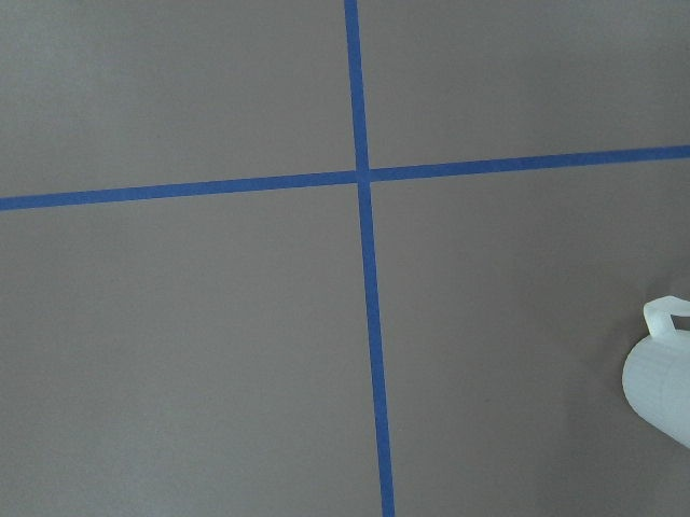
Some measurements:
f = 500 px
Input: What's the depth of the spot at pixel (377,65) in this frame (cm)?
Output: 39.2
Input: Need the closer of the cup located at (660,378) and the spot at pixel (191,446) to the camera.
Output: cup located at (660,378)
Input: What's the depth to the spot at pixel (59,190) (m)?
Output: 0.397
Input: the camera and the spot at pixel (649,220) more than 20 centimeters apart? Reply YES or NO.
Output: YES
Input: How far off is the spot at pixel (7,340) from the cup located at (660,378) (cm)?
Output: 49.1
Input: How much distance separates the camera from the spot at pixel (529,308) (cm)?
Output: 39.3
